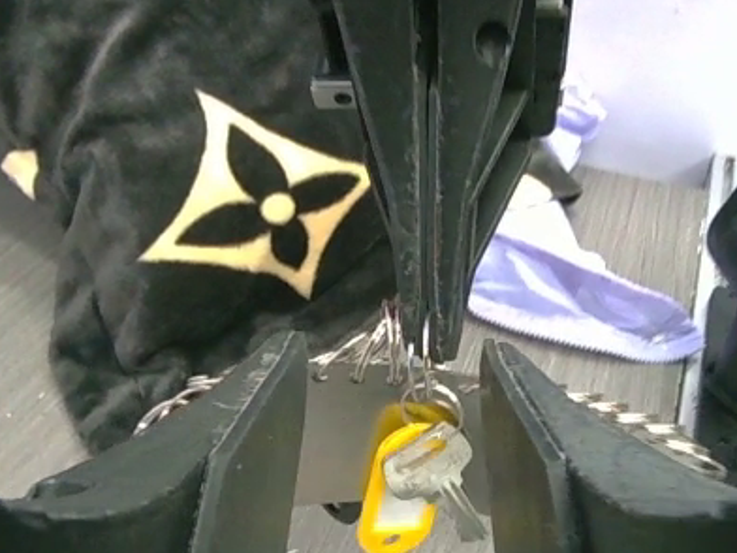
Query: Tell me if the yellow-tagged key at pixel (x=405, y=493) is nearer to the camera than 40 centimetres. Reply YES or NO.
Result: YES.
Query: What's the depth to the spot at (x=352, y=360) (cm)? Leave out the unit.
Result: 19.3
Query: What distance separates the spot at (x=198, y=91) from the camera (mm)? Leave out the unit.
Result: 442
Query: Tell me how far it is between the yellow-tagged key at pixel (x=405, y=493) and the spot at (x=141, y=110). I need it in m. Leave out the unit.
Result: 0.327
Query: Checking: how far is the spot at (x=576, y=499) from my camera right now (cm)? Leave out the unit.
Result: 7.2
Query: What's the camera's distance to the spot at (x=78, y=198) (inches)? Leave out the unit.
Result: 19.0
